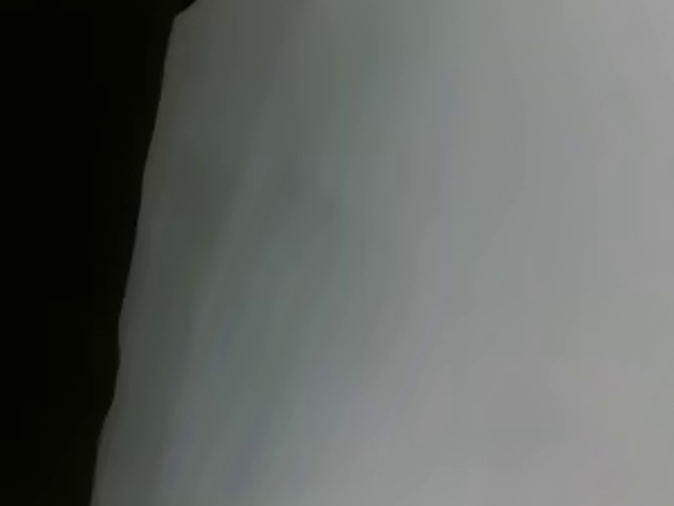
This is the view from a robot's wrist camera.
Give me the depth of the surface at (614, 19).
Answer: 24.8 cm
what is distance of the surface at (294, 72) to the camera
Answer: 25.1 cm
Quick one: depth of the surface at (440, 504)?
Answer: 24.6 cm
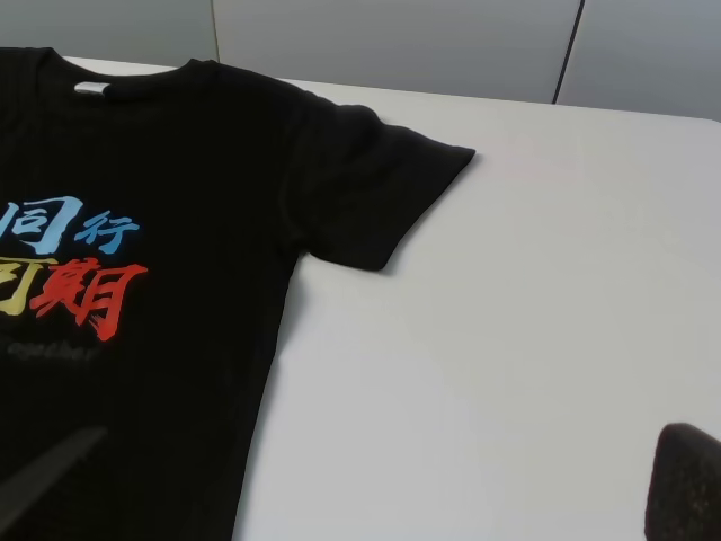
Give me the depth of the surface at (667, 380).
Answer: 43.8 cm
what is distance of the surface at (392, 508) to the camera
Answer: 37.6 cm
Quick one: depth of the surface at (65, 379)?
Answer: 42.5 cm
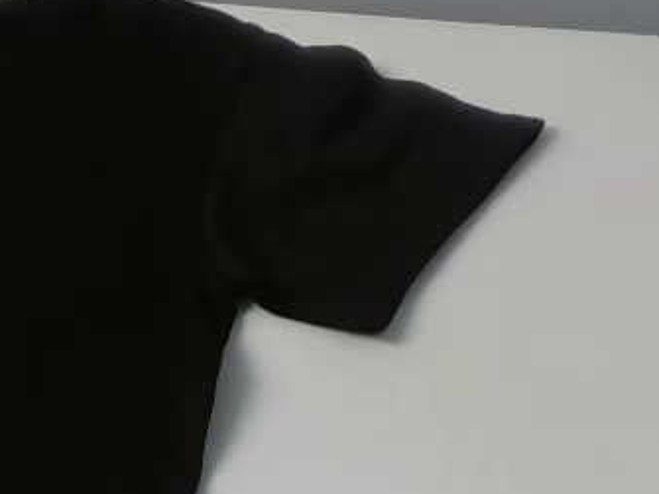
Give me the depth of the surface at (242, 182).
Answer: 56.5 cm
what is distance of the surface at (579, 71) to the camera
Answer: 64.1 cm
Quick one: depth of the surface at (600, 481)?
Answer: 44.5 cm
